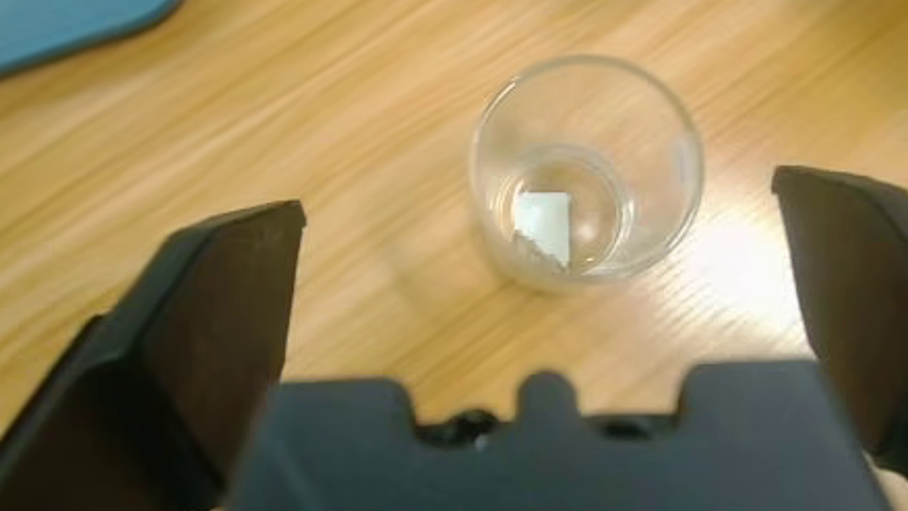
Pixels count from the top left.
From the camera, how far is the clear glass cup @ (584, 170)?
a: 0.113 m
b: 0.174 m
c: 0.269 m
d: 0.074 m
c
